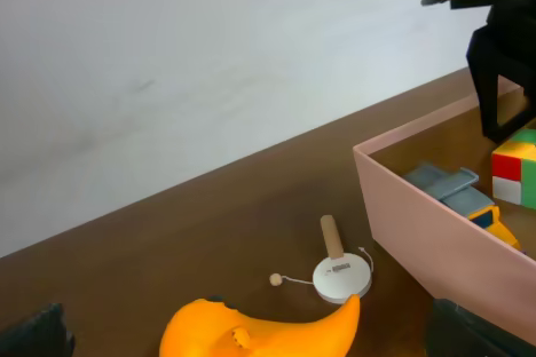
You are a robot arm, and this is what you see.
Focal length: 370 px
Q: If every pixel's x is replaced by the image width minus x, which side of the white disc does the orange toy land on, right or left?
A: right
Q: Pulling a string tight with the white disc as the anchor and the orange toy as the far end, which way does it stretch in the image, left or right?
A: left
